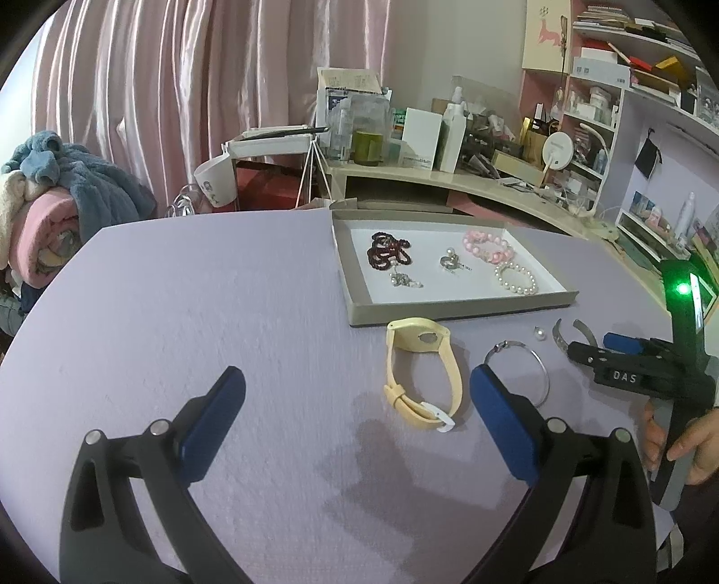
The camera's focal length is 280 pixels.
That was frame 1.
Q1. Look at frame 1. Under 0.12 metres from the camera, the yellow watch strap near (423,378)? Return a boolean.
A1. False

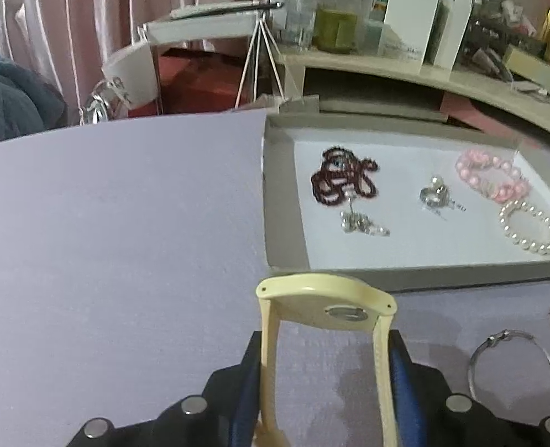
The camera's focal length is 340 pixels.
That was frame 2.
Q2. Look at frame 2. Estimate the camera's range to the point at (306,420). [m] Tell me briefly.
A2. Estimated at 0.14 metres.

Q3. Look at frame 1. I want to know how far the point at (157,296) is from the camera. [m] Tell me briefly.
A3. 0.24 metres.

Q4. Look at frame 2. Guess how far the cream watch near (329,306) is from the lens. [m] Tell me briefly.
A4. Approximately 0.11 metres.

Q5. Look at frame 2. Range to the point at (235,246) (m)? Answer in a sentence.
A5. The depth is 0.22 metres.

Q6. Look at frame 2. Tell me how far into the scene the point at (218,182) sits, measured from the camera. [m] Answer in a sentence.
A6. It's roughly 0.28 metres from the lens.

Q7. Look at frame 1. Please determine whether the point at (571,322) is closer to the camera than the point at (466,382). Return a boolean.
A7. False

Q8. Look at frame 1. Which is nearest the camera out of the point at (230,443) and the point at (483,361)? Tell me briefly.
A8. The point at (230,443), it seems.

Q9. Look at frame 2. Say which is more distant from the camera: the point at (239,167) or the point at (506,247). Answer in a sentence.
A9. The point at (239,167) is farther.

